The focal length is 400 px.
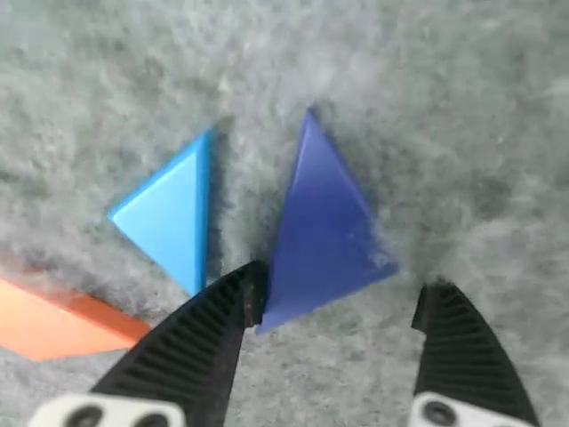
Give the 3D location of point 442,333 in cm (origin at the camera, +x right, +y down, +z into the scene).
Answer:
(3.5, 2.8, 9.5)

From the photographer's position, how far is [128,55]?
0.299 feet

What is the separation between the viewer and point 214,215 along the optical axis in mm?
110

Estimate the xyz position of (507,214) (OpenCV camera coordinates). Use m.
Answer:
(0.055, 0.000, 0.104)

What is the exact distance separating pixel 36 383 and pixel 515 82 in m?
0.18

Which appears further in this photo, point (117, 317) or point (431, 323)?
point (117, 317)

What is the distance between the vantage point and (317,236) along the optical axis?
0.11 m

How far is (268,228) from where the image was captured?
4.39 inches

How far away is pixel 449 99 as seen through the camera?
0.305 ft

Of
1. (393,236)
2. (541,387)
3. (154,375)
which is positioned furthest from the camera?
(541,387)

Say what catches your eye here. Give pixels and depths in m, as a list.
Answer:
- dark blue triangle (324, 227): 0.107 m
- orange parallelogram (53, 326): 0.115 m

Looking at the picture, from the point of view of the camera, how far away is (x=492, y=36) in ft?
0.28

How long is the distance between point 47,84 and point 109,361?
0.09 meters

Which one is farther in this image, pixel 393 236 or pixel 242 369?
pixel 242 369

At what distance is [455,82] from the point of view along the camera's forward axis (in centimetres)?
9.1

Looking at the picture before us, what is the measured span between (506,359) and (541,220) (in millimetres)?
39

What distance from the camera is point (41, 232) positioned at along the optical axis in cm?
11.3

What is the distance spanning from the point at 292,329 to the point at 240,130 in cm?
6.5
